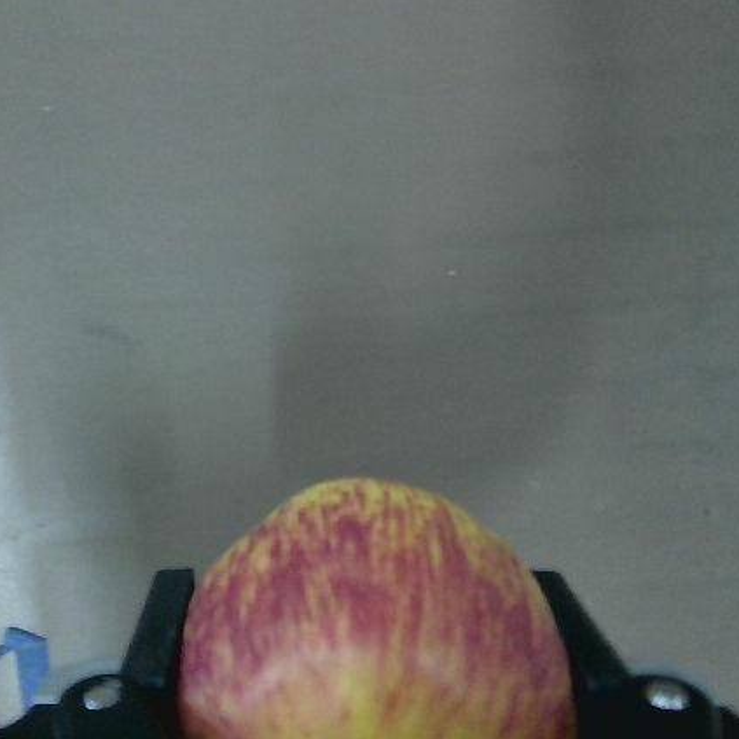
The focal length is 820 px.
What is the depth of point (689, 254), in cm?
21.3
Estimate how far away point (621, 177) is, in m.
0.21
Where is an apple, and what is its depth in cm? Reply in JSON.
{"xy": [371, 629], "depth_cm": 11.0}
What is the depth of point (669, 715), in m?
0.10
